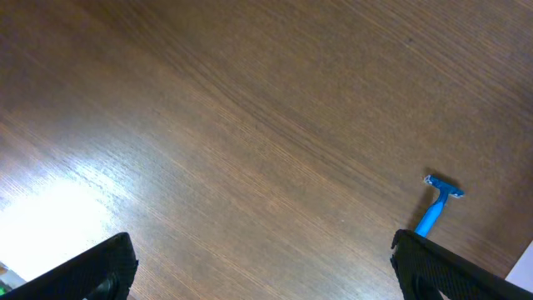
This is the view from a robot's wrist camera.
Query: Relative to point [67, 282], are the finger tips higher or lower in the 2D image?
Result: The finger tips are higher in the 2D image.
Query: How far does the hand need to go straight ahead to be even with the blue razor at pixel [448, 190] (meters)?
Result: Around 0.186 meters forward.
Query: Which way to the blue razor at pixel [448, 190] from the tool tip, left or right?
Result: Right for the blue razor at pixel [448, 190].
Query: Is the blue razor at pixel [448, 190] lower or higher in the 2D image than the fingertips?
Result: The blue razor at pixel [448, 190] is higher in the 2D image.
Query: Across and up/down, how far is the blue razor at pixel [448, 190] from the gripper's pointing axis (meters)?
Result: It's 0.208 meters right and 0.104 meters down in the gripper's frame.
